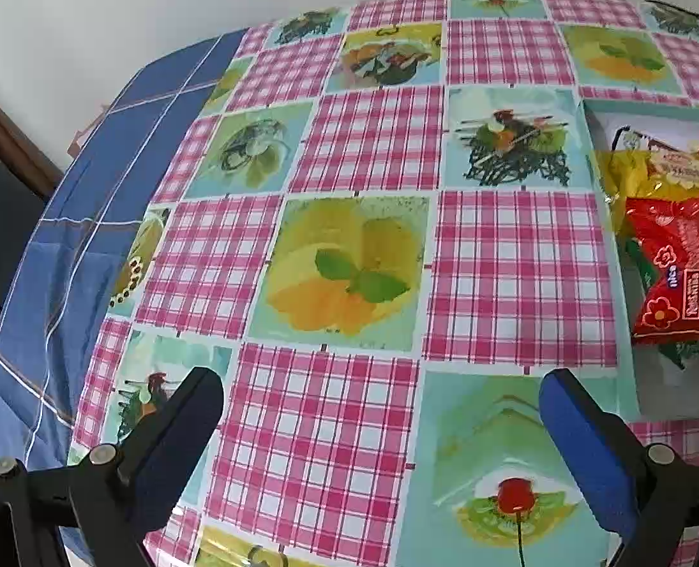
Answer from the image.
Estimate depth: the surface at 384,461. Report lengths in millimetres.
About 201 mm from the camera.

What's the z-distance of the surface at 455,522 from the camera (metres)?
Estimated at 0.173 m.

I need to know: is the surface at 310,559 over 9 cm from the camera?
Yes.

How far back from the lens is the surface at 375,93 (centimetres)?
About 34.2 cm.

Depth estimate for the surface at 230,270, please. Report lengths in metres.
Approximately 0.299 m.

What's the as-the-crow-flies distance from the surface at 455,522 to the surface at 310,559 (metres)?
About 0.084 m, straight-line.

